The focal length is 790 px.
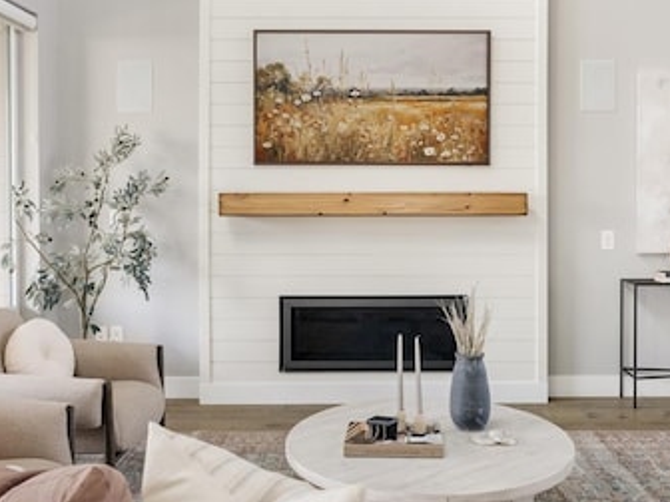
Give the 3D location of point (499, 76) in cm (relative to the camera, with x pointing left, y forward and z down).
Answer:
(-100, 470, -106)

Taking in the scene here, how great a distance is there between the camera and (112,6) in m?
4.88

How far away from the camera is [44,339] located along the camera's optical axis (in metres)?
3.51

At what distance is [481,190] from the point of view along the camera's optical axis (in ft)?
15.6

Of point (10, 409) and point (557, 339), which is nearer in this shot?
point (10, 409)

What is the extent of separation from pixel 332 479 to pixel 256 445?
1661 millimetres

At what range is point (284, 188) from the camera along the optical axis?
4.80 meters

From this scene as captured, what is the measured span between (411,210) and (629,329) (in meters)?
1.57

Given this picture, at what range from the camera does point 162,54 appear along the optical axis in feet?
16.0

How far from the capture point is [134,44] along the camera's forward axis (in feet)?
16.0

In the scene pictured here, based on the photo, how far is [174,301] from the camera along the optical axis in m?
4.98

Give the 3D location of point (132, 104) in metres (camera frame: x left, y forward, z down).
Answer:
(1.25, 4.91, -0.91)

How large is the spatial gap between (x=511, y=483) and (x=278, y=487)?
4.20 ft

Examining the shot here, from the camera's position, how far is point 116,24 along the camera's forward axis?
16.0ft

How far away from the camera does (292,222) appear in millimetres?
4826

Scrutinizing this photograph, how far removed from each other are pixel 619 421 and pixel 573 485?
1.11 meters

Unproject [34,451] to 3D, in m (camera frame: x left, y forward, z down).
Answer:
(0.94, 2.58, 0.62)

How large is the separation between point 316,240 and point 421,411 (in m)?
2.01

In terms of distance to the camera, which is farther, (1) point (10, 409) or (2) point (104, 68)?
(2) point (104, 68)

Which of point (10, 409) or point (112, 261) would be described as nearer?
point (10, 409)

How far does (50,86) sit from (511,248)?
298cm
